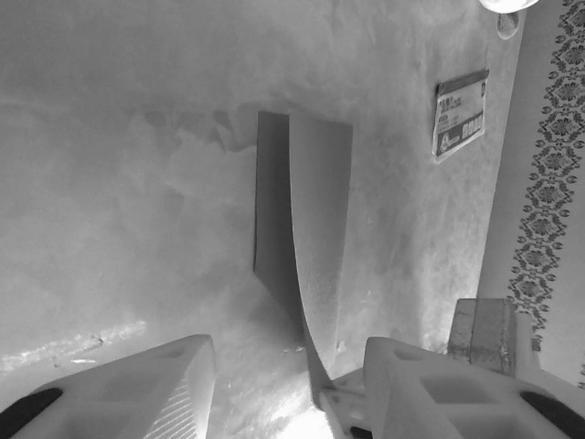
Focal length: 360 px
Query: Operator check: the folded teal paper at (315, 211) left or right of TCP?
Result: right
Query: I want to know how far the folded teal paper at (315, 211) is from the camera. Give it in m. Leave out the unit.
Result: 0.251
